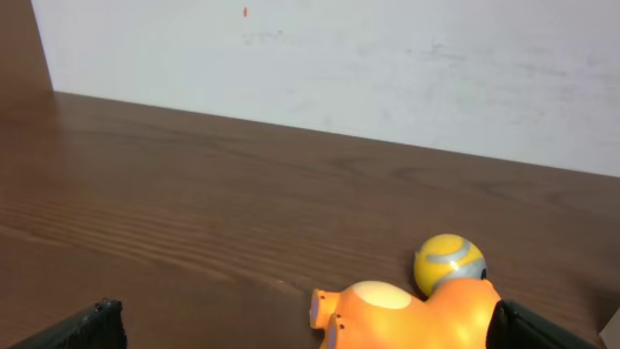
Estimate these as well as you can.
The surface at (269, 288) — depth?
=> 0.324 m
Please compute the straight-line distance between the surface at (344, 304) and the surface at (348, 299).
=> 0.004 m
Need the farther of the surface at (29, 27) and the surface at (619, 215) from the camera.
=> the surface at (29, 27)
